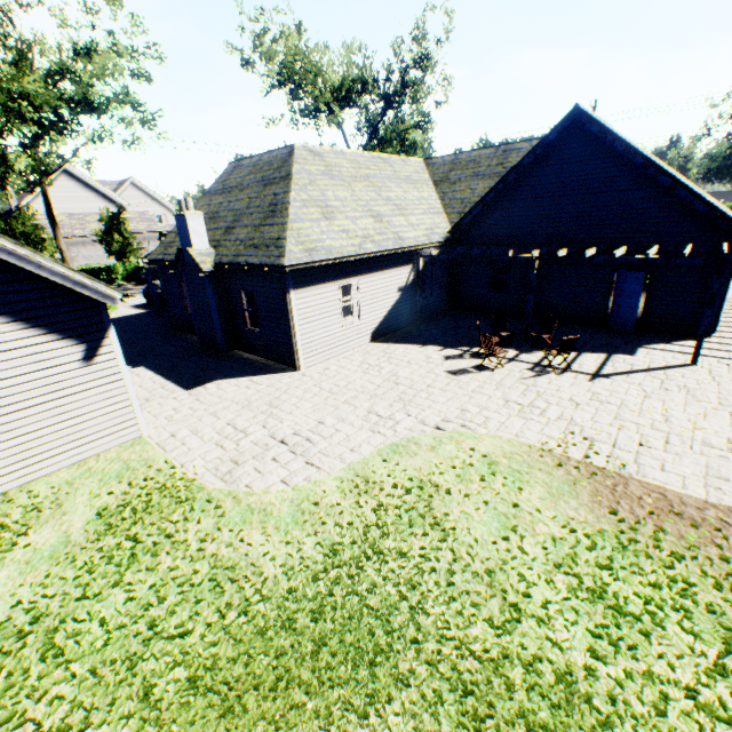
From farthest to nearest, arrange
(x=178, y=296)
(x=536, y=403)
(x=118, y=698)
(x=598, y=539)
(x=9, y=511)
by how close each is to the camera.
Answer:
(x=178, y=296), (x=536, y=403), (x=9, y=511), (x=598, y=539), (x=118, y=698)

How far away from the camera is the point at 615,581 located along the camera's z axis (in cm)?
473

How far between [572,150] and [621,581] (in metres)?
14.7

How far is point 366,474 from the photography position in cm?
705

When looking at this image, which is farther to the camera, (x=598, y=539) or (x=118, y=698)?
(x=598, y=539)

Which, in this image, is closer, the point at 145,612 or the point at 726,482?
the point at 145,612

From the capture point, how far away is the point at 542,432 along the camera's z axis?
7.97 m

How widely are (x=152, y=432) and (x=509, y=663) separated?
28.3 ft

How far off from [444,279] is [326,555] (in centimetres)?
1506

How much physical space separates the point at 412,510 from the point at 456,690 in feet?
8.27

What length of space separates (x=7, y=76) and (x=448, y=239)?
63.7ft

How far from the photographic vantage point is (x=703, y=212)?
11.6m

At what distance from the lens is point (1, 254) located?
615 cm

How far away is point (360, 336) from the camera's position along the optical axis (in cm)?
1417

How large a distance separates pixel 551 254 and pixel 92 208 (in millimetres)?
51952

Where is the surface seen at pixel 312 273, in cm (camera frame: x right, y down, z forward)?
(-172, -297, 1180)

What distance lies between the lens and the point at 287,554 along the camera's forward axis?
17.8 feet

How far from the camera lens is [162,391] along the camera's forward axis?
11344 millimetres

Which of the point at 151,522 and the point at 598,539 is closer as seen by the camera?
the point at 598,539

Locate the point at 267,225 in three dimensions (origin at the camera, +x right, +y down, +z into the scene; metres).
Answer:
(-3.46, -4.90, 12.79)

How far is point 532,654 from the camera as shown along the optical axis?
3943 mm

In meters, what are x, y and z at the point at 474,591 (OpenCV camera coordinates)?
(1.39, 2.90, 4.70)

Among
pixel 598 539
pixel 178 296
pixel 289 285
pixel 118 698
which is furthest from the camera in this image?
pixel 178 296
